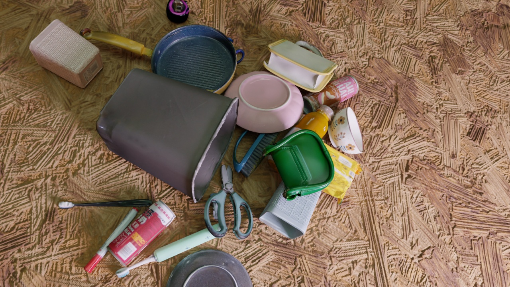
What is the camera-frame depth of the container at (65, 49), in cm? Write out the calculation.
Opposite edges: (38, 34), (96, 75)
True span across the line of sight: about 15.4 cm
Span in pixels = sqrt((96 - 38)^2 + (75 - 34)^2) = 71 px
Focal length: about 370 px
Depth = focal length * true span / span in pixels = 370 * 15.4 / 71 = 80.3 cm
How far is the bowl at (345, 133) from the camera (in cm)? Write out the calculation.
Opposite edges: (347, 107), (347, 153)
True span across the line of sight: about 11.2 cm
Span in pixels = 153 - 107 = 46 px
Depth = focal length * true span / span in pixels = 370 * 11.2 / 46 = 90.1 cm
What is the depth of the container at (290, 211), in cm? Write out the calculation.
Opposite edges: (310, 193), (292, 239)
True span across the line of sight: about 10.5 cm
Span in pixels = sqrt((310 - 292)^2 + (239 - 193)^2) = 49 px
Depth = focal length * true span / span in pixels = 370 * 10.5 / 49 = 79.3 cm
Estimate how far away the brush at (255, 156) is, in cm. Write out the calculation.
Opposite edges: (275, 132), (246, 176)
True span across the line of sight: about 12.0 cm
Span in pixels = sqrt((275 - 246)^2 + (176 - 132)^2) = 53 px
Depth = focal length * true span / span in pixels = 370 * 12.0 / 53 = 83.8 cm
